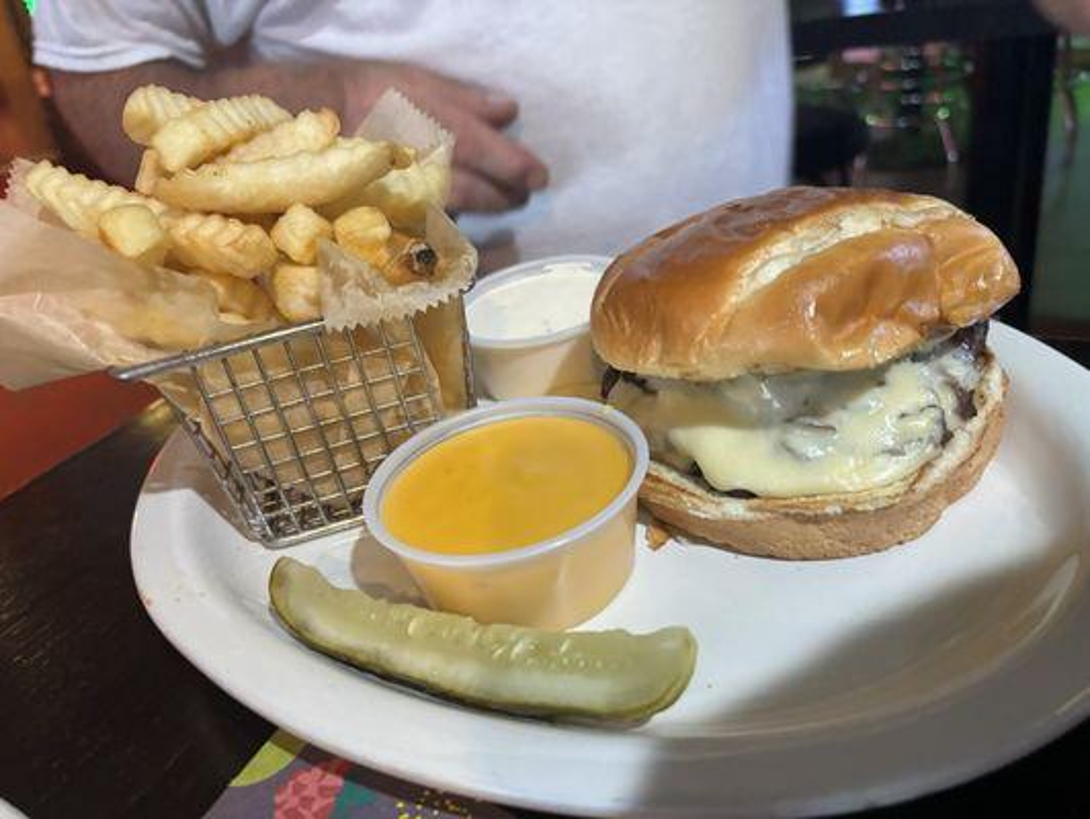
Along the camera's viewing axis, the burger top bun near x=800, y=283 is 14.3 inches out.
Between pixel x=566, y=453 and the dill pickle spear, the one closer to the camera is the dill pickle spear.
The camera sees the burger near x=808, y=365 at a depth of 14.3 inches.
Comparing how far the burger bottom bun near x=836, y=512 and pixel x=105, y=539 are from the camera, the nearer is the burger bottom bun near x=836, y=512.
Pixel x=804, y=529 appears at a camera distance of 14.9 inches.
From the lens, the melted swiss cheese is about 14.9 inches away.
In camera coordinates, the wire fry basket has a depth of 16.0 inches.
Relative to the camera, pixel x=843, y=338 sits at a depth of 14.2 inches.
